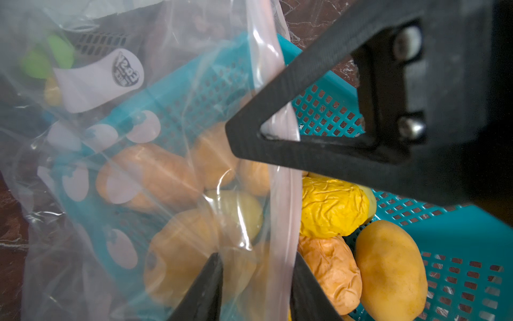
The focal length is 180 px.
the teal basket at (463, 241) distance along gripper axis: 68 millimeters
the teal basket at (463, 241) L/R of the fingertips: Right
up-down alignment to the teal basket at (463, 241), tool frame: Down 67 millimeters
